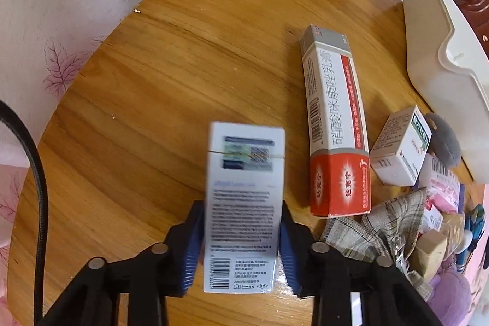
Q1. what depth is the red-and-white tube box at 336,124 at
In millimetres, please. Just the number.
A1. 130

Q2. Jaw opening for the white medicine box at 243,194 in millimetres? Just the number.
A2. 40

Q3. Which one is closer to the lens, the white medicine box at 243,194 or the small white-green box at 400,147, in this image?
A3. white medicine box

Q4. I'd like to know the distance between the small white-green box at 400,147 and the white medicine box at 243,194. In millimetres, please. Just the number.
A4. 134

